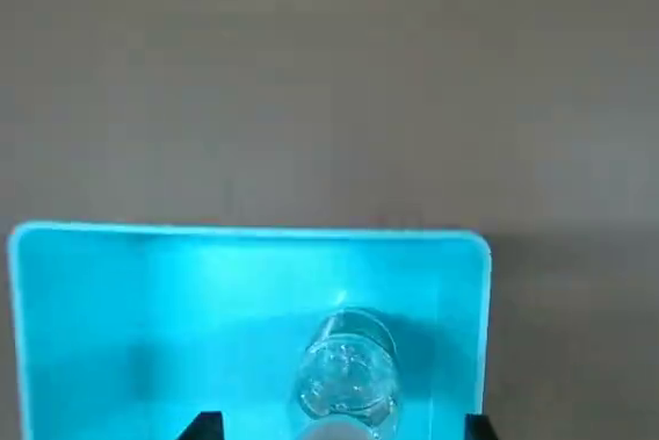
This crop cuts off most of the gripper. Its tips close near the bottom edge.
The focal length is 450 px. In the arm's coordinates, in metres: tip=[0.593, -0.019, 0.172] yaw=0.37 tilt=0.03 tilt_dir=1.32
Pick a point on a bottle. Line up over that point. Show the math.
Bottle: at (345, 382)
Where the gripper would land: (346, 423)
Gap right in the image ≈ -0.003 m
Gap up in the image ≈ -0.002 m
Image right, in the arm's axes = (cos(yaw), sin(yaw)) = (cos(0.37), sin(0.37)) = (0.932, 0.362)
Image up, in the arm's axes = (-sin(yaw), cos(yaw)) = (-0.362, 0.932)
Move = gap right × image right + gap up × image up = -0.003 × (0.932, 0.362) + (-0.002) × (-0.362, 0.932) = (-0.002, -0.003) m
Target = tip + move = (0.593, -0.019) + (-0.002, -0.003) = (0.591, -0.022) m
Distance to move = √((-0.002)² + (-0.003)²) = 0.004 m
Lined up before the move (within 0.02 m)? 0.004 < 0.02, so yes
